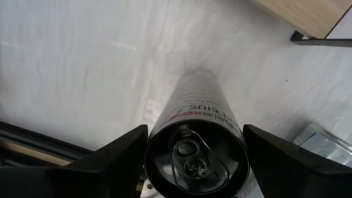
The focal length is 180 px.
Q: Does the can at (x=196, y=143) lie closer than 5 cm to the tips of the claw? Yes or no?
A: yes
